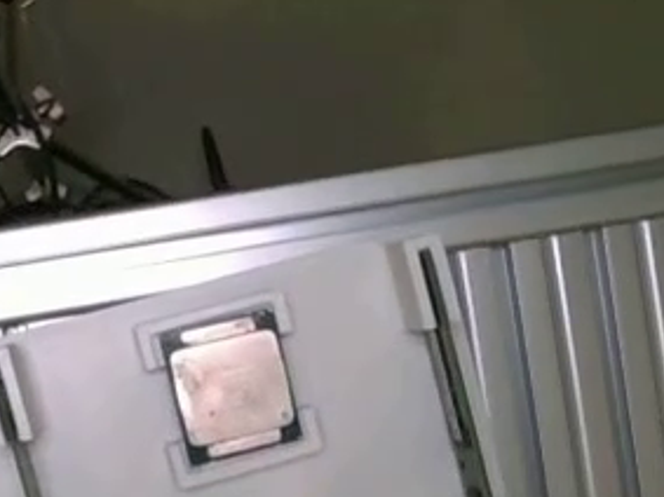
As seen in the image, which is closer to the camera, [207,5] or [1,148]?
[1,148]

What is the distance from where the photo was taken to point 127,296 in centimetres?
35.5

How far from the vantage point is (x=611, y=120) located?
4.482ft

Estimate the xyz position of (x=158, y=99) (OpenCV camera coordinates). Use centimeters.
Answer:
(-22.9, -19.5, 122.7)

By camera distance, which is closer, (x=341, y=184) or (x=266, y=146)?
(x=341, y=184)

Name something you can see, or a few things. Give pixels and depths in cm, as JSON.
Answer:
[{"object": "white holder", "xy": [362, 387], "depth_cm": 36.6}]

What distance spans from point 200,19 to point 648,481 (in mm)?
997

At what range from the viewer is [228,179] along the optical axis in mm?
1230

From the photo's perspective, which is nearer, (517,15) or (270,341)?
(270,341)

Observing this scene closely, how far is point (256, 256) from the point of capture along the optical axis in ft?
1.21

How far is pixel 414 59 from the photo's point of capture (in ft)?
4.31

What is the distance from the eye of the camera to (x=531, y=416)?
1.280 feet

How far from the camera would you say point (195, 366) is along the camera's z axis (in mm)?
339

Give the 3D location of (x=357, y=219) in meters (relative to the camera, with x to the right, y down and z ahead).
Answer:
(0.009, -0.011, 0.382)

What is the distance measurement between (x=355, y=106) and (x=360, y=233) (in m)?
0.92

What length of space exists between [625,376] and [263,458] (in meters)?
0.16

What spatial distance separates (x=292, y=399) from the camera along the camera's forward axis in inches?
13.61

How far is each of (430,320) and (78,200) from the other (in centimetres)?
74.3
